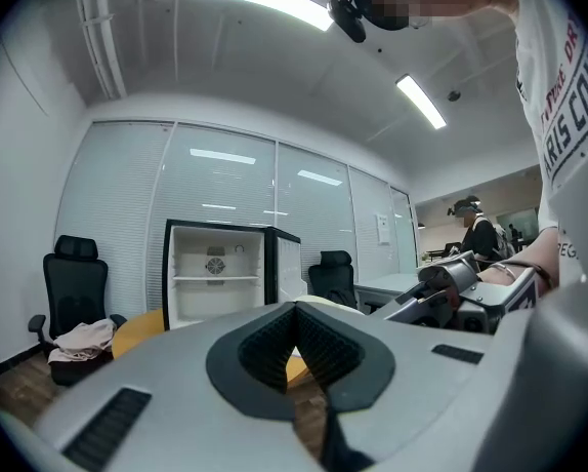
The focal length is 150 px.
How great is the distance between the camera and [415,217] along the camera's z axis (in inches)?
110.40

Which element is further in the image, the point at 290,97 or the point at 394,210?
the point at 394,210

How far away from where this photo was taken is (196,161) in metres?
1.13

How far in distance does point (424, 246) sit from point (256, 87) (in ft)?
15.35

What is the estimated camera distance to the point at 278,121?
158.8cm

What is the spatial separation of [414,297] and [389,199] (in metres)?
2.84

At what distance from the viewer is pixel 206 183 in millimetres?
1148

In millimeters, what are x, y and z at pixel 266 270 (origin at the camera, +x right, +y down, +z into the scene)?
(-110, 140, 617)

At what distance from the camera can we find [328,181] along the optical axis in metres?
1.77

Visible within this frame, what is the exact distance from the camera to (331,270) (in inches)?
54.90

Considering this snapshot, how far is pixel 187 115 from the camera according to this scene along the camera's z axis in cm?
111.1

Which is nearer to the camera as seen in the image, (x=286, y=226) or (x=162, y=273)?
(x=162, y=273)

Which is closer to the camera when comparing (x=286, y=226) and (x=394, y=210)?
(x=286, y=226)

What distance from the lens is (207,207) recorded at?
112.5 cm

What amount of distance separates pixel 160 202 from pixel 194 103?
1.18 m

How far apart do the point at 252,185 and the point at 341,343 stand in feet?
4.68

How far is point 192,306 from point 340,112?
318.0 cm

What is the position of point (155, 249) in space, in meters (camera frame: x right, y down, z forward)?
(-1.005, 0.113, 0.902)

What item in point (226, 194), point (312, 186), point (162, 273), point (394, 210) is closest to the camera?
point (162, 273)

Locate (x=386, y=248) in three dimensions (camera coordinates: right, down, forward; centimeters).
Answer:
(139.9, 20.5, 213.1)

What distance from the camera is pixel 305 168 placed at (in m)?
1.65

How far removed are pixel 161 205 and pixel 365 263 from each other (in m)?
2.19

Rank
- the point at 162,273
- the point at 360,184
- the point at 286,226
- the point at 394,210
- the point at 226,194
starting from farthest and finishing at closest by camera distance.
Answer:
the point at 394,210, the point at 360,184, the point at 286,226, the point at 226,194, the point at 162,273
